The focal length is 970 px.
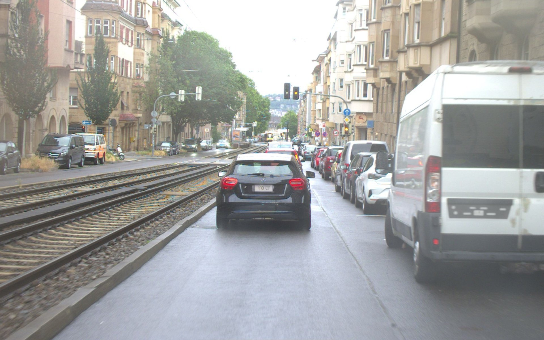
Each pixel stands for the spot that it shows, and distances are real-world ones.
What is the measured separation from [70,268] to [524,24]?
17.5 m

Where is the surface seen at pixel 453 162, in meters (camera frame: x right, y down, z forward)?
(1.95, -0.05, 10.34)

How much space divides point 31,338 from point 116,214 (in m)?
15.7

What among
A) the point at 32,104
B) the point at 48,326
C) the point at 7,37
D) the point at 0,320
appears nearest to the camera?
the point at 48,326

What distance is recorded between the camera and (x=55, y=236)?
662 inches

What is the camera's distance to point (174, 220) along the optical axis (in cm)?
2144

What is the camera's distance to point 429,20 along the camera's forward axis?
1745 inches

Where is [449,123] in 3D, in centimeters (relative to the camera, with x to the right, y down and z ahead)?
(191, -46, 1030)

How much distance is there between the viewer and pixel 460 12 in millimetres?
39318

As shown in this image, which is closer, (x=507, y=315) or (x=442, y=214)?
(x=507, y=315)

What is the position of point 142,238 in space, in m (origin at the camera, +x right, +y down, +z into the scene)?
(-2.22, 1.23, 16.88)

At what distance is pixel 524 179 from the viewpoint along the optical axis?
33.7 ft

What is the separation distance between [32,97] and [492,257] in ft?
132

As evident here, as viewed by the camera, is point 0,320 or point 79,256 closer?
point 0,320

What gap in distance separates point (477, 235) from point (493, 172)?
68 centimetres

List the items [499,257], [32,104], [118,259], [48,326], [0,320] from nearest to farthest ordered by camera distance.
1. [48,326]
2. [0,320]
3. [499,257]
4. [118,259]
5. [32,104]

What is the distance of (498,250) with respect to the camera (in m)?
10.3

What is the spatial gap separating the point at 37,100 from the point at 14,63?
25.6 feet

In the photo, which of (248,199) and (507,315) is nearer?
(507,315)

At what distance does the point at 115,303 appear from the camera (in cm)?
949

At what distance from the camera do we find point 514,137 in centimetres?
1029

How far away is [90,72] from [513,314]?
65.4m

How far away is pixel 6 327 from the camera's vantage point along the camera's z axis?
776 centimetres
